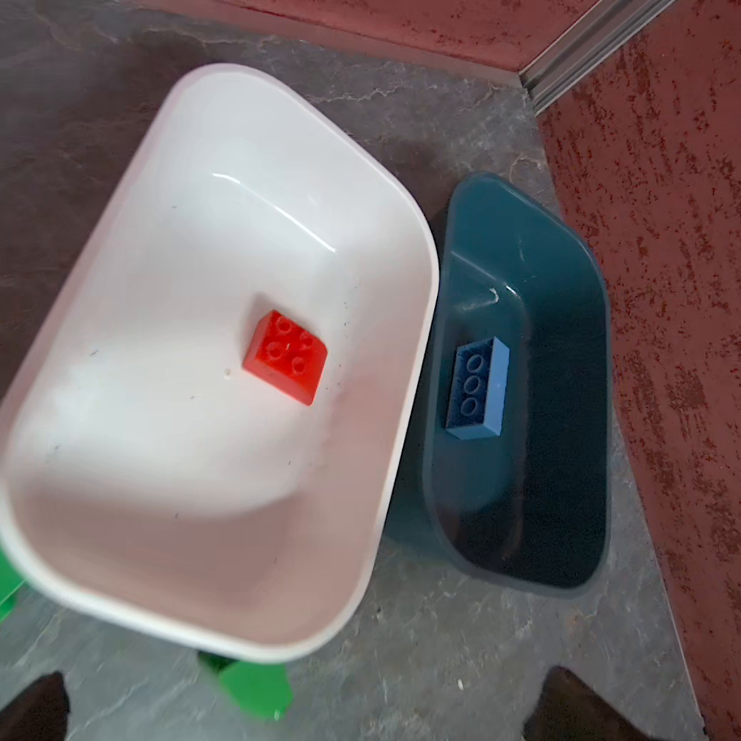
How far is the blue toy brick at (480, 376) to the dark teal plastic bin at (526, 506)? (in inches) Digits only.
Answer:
4
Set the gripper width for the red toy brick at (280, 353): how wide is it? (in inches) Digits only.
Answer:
2
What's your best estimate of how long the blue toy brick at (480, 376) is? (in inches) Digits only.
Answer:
3
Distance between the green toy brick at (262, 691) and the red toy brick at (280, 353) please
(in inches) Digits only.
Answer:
6
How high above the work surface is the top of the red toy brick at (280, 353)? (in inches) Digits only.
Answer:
1
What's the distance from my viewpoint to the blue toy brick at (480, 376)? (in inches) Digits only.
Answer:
13
